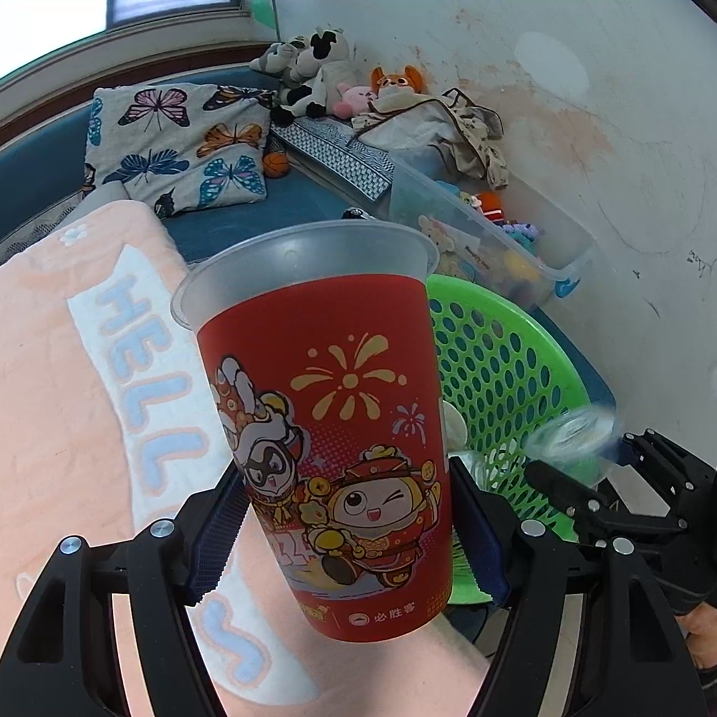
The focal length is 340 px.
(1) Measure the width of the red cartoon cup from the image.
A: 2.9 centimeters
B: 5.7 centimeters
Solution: B
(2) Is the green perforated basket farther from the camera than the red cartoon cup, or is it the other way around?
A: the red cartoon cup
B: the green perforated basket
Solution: B
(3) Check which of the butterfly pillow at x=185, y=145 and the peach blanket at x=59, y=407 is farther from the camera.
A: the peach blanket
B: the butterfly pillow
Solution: B
